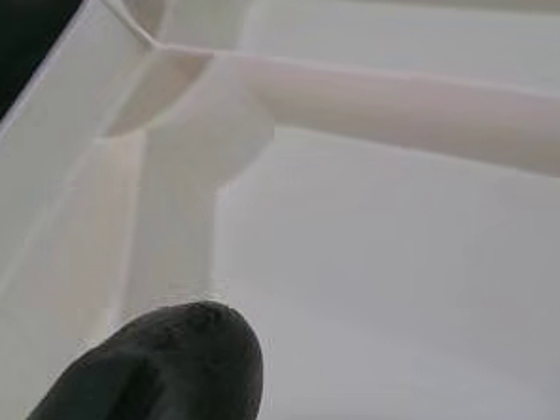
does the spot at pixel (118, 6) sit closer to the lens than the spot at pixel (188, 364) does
no

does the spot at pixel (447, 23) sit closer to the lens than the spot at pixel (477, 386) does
no

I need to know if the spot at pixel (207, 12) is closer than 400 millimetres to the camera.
yes

